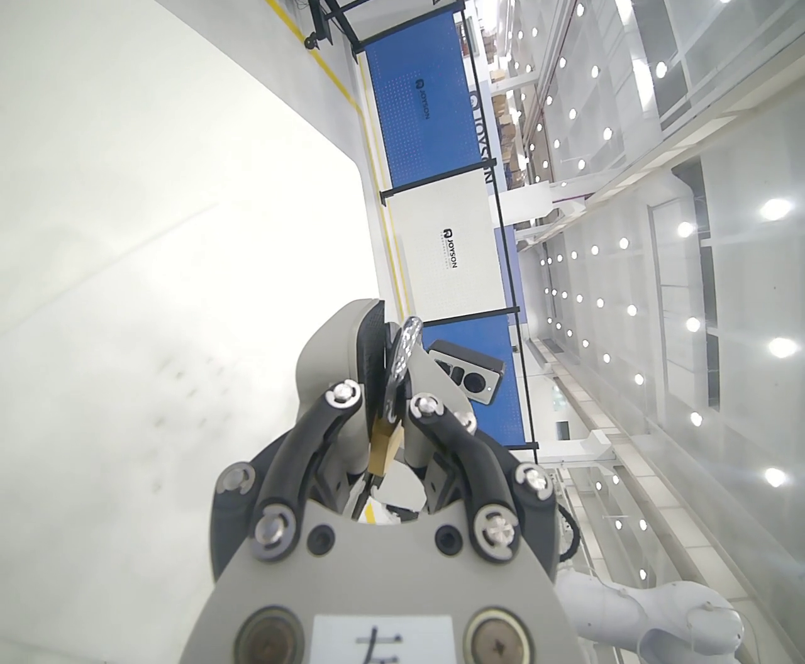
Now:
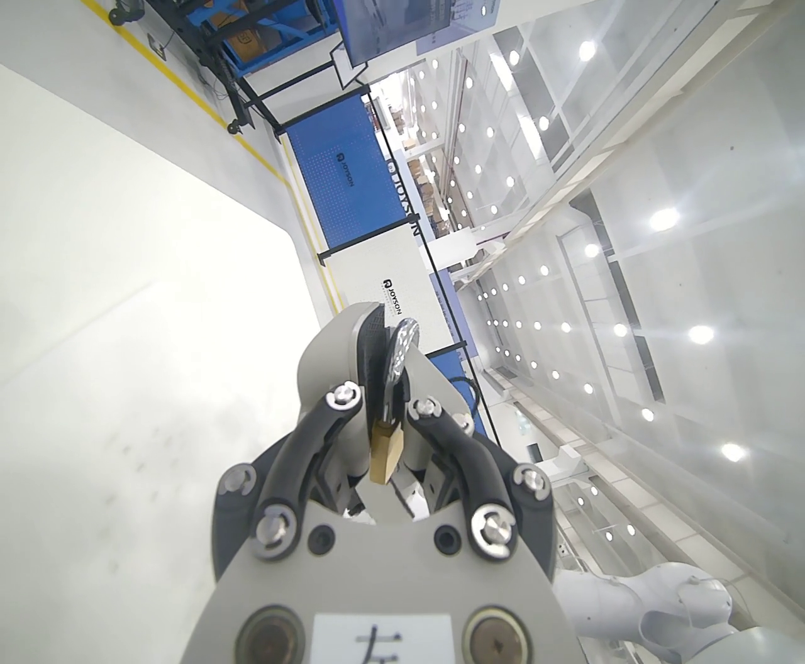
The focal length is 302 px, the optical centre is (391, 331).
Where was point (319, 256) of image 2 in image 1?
[381, 195]
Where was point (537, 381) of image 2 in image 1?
[584, 360]
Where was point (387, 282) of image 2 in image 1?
[448, 231]
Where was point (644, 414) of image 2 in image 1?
[693, 417]
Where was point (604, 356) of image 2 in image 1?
[666, 349]
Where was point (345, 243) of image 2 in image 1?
[410, 183]
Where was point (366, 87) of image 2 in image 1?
[460, 3]
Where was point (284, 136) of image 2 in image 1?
[362, 55]
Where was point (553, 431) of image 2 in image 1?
[588, 413]
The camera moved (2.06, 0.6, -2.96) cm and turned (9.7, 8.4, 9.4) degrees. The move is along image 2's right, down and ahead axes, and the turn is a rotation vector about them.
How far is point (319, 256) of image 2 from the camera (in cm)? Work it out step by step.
Same point in image 1: (381, 195)
Lens distortion: small
With the camera's turn undone = (381, 195) rotated by (-9.7, -8.4, -9.4) degrees = (321, 257)
Disparity in x = 321 - 319 = 2 px, too small to triangulate
Estimated depth: about 302.8 cm
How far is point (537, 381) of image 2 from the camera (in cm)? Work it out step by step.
Same point in image 1: (584, 360)
Lens distortion: small
With the camera's turn undone = (584, 360) rotated by (-9.7, -8.4, -9.4) degrees = (536, 381)
Disparity in x = 536 - 537 = -1 px, too small to triangulate
Estimated depth: about 916.0 cm
